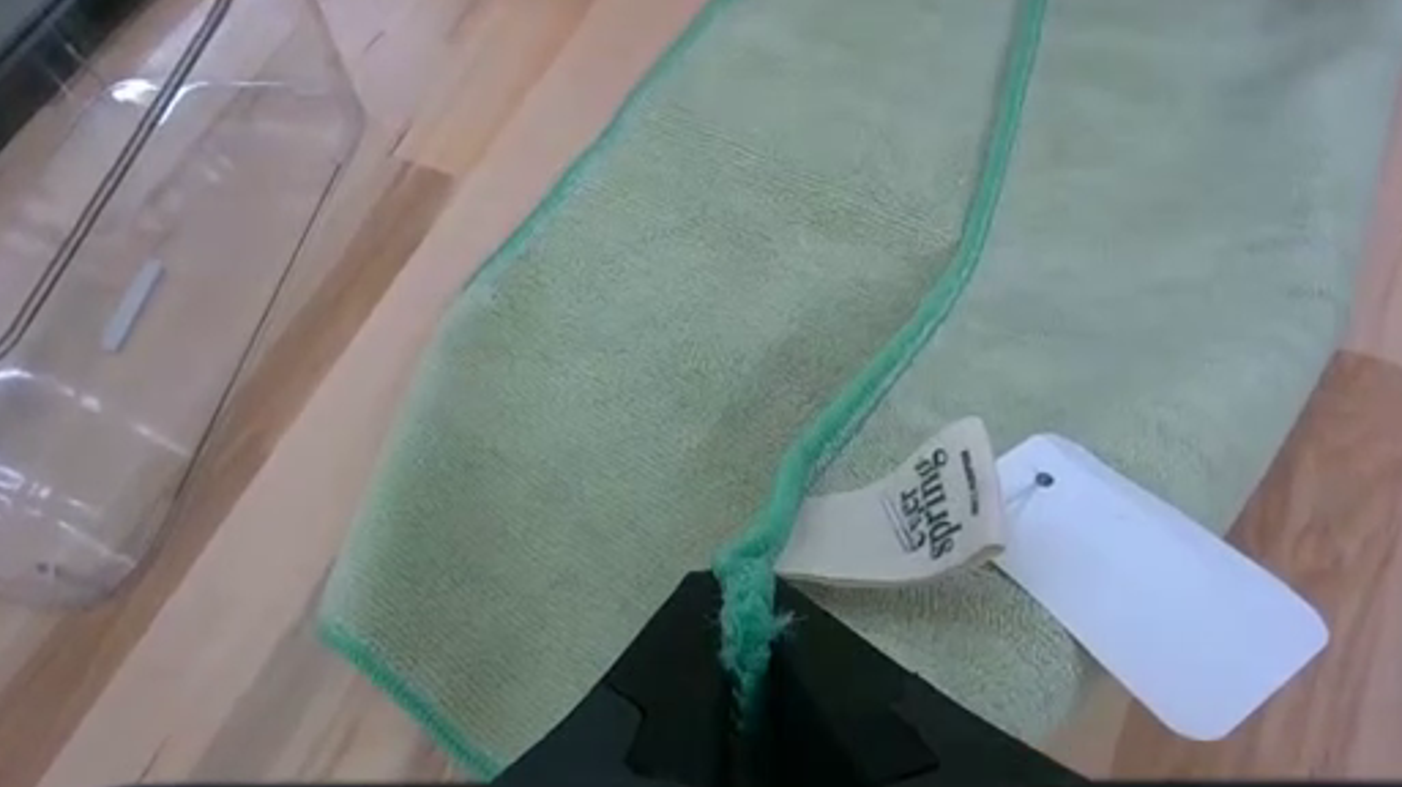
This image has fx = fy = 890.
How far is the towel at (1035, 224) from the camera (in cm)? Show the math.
Actual size: about 33.4 cm
Endpoints: (392, 441), (1389, 106)
Size in pixels = sqrt((1389 - 392)^2 + (441 - 106)^2) = 1052 px
Depth = focal length * actual size / size in pixels = 890 * 33.4 / 1052 = 28.3 cm
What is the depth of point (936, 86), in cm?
31.2
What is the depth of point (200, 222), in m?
0.348
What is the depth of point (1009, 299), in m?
0.270
